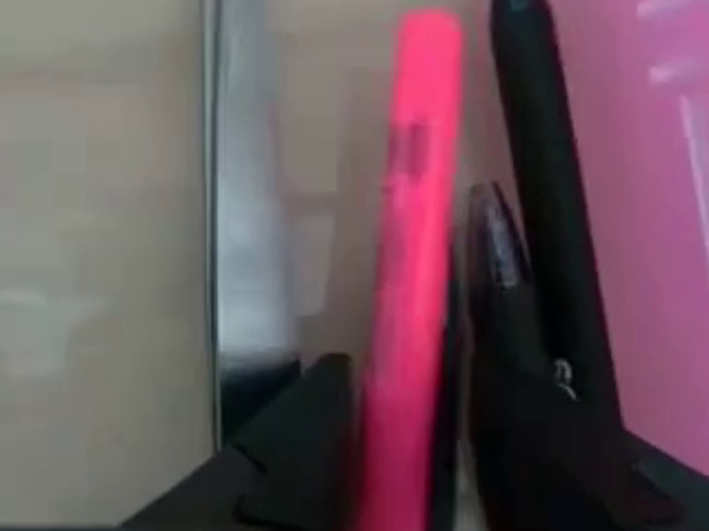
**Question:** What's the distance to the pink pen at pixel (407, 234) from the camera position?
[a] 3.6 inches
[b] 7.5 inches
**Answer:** [a]

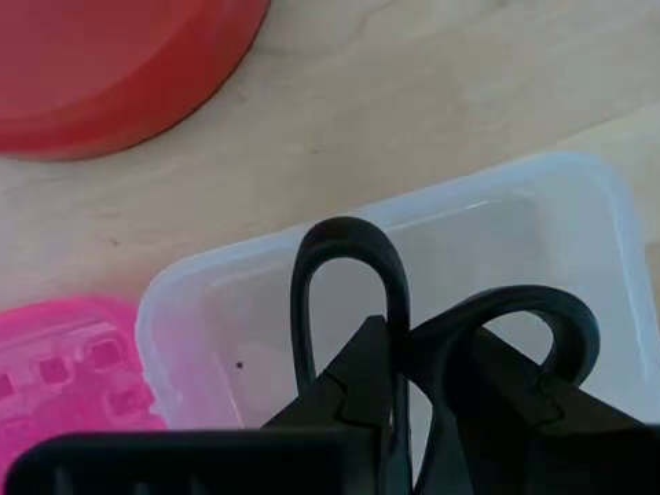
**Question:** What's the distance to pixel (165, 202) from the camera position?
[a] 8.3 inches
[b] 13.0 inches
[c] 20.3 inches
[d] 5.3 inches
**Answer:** [d]

